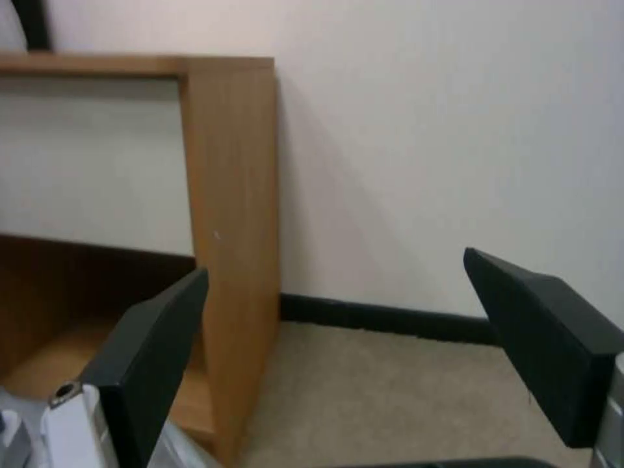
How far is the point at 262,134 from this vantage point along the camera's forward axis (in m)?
0.55

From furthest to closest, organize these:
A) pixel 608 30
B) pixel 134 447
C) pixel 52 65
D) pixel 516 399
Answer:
pixel 516 399
pixel 608 30
pixel 52 65
pixel 134 447

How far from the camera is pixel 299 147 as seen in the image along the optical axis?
0.65 m

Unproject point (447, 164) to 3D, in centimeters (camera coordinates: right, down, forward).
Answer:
(26.0, -10.2, 60.9)

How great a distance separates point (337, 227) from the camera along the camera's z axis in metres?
0.68

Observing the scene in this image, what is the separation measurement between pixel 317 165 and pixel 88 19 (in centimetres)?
51.5

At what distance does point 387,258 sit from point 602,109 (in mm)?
418

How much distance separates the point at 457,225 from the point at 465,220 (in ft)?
0.06

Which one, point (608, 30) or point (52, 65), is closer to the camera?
point (52, 65)

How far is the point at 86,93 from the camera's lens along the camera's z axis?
0.33m

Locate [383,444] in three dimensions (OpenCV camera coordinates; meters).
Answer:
(0.120, 0.265, 0.530)

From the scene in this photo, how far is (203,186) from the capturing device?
13.93 inches

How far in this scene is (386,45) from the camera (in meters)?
0.57

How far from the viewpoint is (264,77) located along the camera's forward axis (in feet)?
1.77

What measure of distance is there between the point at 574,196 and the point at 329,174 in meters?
0.46

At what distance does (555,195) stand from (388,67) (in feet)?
1.20

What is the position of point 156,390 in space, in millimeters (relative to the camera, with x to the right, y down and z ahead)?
(-43, 32, 87)

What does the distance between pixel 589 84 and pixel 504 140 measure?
5.51 inches

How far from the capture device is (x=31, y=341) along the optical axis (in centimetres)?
54.7

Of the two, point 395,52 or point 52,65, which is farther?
point 395,52

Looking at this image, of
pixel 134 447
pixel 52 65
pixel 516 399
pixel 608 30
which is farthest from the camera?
pixel 516 399

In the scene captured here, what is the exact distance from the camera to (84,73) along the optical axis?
31.1cm

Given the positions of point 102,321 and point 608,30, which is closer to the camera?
point 608,30
